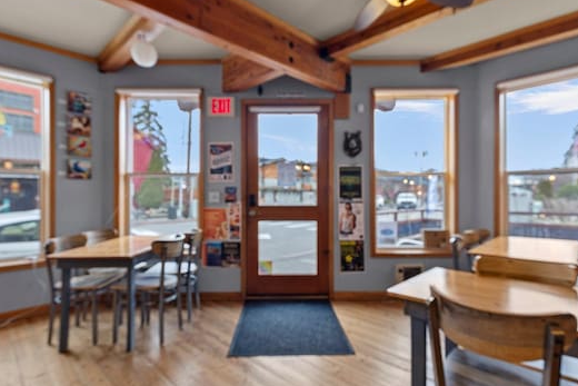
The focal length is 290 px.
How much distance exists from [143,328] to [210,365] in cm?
91

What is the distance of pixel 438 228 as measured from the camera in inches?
137

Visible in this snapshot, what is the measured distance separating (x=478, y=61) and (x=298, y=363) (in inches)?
140

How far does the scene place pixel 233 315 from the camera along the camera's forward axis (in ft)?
9.54

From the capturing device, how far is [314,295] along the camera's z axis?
341 centimetres

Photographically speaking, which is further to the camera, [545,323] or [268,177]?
[268,177]

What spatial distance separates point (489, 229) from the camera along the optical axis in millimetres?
3249

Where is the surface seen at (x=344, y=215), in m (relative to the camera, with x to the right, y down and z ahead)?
(0.63, 0.26, 3.36)

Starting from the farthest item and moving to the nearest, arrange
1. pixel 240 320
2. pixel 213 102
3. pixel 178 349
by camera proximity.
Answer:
pixel 213 102
pixel 240 320
pixel 178 349

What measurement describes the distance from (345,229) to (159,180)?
223 cm

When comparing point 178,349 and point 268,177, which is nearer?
point 178,349

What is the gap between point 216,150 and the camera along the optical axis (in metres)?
3.32

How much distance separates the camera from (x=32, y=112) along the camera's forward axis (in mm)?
2908

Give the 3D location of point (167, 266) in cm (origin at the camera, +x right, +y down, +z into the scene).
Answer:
(-126, 76, 298)

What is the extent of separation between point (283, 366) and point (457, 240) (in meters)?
1.82

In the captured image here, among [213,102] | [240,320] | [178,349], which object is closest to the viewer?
[178,349]

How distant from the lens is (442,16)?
222 centimetres

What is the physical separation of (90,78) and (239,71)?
5.56ft

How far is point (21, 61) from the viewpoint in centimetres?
279

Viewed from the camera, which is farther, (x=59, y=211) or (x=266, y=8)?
(x=59, y=211)

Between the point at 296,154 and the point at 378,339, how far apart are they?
2.06m

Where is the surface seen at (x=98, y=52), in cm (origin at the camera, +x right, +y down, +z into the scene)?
(-208, -152, 312)

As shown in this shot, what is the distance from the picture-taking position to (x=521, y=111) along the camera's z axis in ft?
10.2
